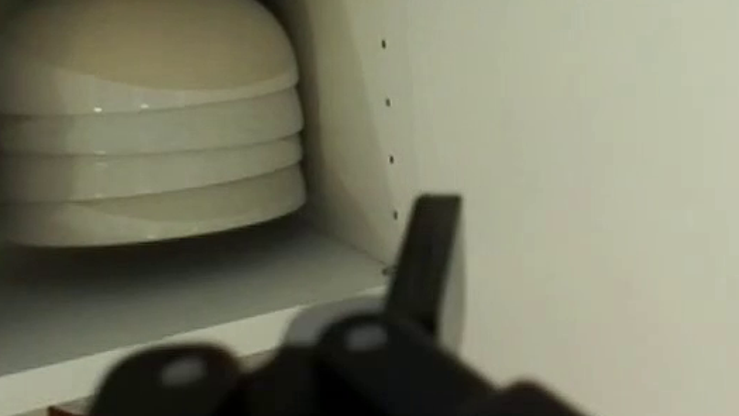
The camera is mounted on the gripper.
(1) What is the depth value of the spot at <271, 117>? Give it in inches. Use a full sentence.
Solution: Seen from the camera, the spot at <271, 117> lies at a depth of 25.1 inches.
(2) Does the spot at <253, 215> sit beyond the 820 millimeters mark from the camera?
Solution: No
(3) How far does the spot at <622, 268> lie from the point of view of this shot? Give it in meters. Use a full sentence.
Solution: The spot at <622, 268> has a depth from the camera of 0.406 meters.
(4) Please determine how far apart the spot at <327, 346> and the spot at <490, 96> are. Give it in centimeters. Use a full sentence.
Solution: In the real scene, the spot at <327, 346> and the spot at <490, 96> are separated by 36.6 centimeters, point to point.
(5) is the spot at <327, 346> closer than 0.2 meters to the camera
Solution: Yes
